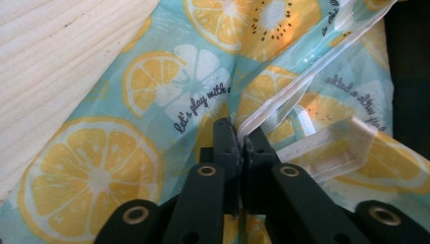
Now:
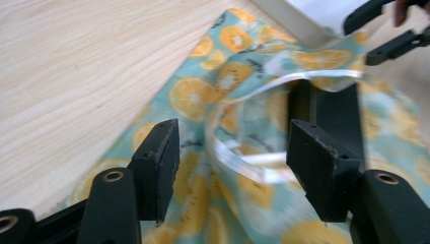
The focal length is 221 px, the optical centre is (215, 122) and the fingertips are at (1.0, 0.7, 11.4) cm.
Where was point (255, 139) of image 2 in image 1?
[334, 85]
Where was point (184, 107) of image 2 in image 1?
[211, 24]
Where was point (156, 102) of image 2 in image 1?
[164, 12]
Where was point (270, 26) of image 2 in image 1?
out of view
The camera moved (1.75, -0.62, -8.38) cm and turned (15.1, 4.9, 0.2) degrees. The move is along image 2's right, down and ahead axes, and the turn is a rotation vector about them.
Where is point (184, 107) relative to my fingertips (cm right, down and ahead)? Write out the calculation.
Same point in image 1: (211, 24)
Lens distortion: small
Corrected for the turn = (211, 24) rotated by (-15.1, -4.9, -0.2) degrees = (193, 87)
Parallax in y = 87 - 107 = -20 px
Pixels from centre = 87 - 122 = -35 px
Depth = (focal length × move down - pixels from centre × move ahead) / parallax = (221 × (-0.62) - (-35) × (-8.38)) / (-20) = (-137.02 - 293.3) / (-20) = -430.32 / (-20) = 21.5 cm
Right of the camera = (x - centre x) × depth / focal length = (184 - 215) × 21.5 / 221 = -3.0 cm
Down from the camera = (y - centre y) × depth / focal length = (107 - 122) × 21.5 / 221 = -1.5 cm
From the fingertips = (right, down, depth) - fingertips = (-3.0, -1.5, 21.5) - (1.0, 0.7, 11.4) = (-4.0, -2.2, 10.1) cm
Between the fingers? no
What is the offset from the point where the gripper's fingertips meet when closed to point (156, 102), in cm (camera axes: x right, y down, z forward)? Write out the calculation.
Same point in image 1: (164, 12)
Lens distortion: small
Corrected for the turn = (164, 12) rotated by (-15.1, -4.9, -0.2) degrees = (149, 76)
Parallax in y = 76 - 102 = -26 px
Pixels from centre = 76 - 122 = -46 px
Depth = (focal length × move down - pixels from centre × move ahead) / parallax = (221 × (-0.62) - (-46) × (-8.38)) / (-26) = (-137.02 - 385.48) / (-26) = -522.5 / (-26) = 20.1 cm
Right of the camera = (x - centre x) × depth / focal length = (156 - 215) × 20.1 / 221 = -5.4 cm
Down from the camera = (y - centre y) × depth / focal length = (102 - 122) × 20.1 / 221 = -1.8 cm
From the fingertips = (right, down, depth) - fingertips = (-5.4, -1.8, 20.1) - (1.0, 0.7, 11.4) = (-6.4, -2.5, 8.7) cm
Between the fingers? no
